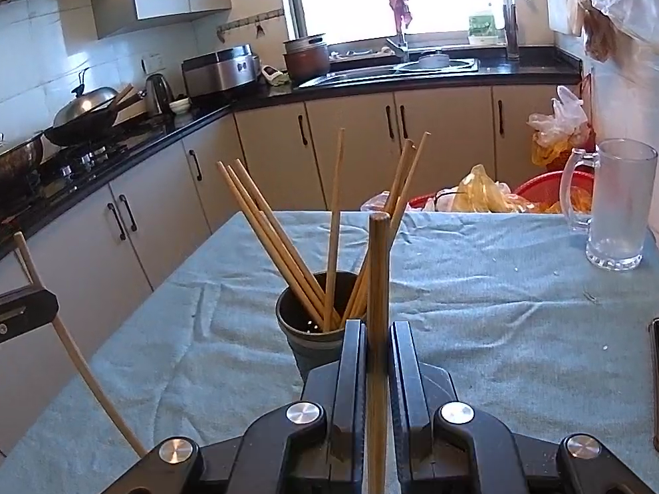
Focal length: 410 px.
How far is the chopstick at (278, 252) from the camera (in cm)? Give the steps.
True size ≈ 15.7 cm
Edge pixels: (225, 166), (322, 322)
Size in pixels = √((322 − 225)² + (322 − 166)²) = 184 px
Depth = focal length × true size ÷ size in pixels = 410 × 15.7 ÷ 184 = 35.0 cm
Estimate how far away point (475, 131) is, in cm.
146.8
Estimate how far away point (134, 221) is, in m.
1.172
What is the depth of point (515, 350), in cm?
37.3
